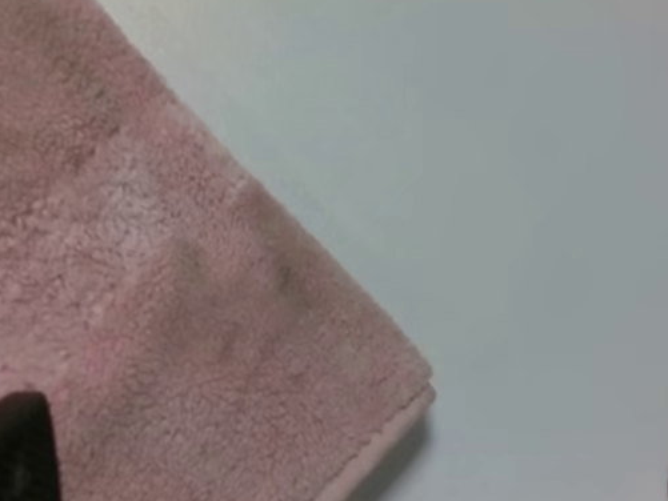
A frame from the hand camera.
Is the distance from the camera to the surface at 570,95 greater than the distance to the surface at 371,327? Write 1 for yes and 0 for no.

1

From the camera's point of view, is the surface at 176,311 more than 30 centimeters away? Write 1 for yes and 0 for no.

0

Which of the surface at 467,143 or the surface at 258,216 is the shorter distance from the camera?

surface at 258,216

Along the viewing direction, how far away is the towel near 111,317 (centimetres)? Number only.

20.8

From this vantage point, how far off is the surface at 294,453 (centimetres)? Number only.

21.2

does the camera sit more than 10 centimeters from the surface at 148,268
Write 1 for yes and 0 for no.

1

